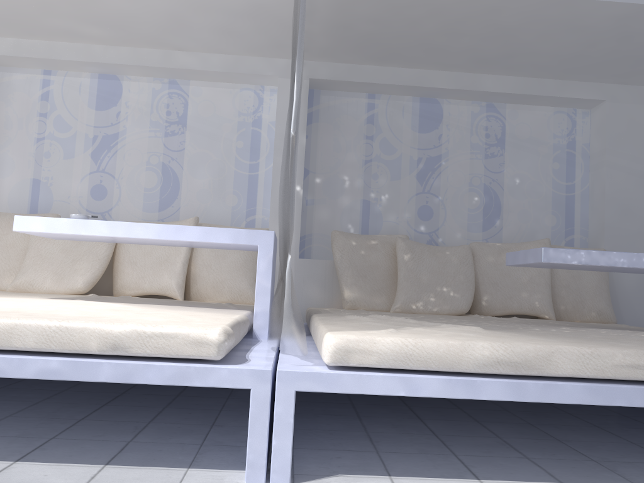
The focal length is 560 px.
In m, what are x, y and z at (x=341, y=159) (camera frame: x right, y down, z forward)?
(0.14, -0.56, 3.82)

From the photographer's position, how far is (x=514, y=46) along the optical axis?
3.29 m

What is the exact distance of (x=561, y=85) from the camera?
374 cm

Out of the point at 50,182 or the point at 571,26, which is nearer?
the point at 571,26

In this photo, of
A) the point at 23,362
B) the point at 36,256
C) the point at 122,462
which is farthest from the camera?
the point at 36,256

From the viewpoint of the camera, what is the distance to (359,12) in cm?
298

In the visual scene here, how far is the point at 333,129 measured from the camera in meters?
3.83

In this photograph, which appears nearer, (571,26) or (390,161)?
(571,26)

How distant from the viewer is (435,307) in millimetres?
3280

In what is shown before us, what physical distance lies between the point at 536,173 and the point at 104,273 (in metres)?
2.96

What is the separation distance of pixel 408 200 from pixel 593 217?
4.18 feet

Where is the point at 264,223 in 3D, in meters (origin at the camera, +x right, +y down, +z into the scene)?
(-0.39, -0.12, 3.76)

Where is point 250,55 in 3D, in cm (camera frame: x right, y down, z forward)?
(-46, -121, 363)

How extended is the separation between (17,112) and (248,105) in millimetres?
1535

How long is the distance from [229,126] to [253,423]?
2.67 metres

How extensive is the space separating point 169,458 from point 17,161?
2847mm

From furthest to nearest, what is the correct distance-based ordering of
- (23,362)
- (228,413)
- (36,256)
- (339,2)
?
(36,256) → (339,2) → (228,413) → (23,362)

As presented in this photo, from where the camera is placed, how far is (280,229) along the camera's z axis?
63.7 inches

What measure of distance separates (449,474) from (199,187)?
265 centimetres

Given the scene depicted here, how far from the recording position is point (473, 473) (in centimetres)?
165

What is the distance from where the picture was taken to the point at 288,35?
10.8 feet

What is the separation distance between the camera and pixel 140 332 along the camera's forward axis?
1499 millimetres

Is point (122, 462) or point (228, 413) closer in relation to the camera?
point (122, 462)
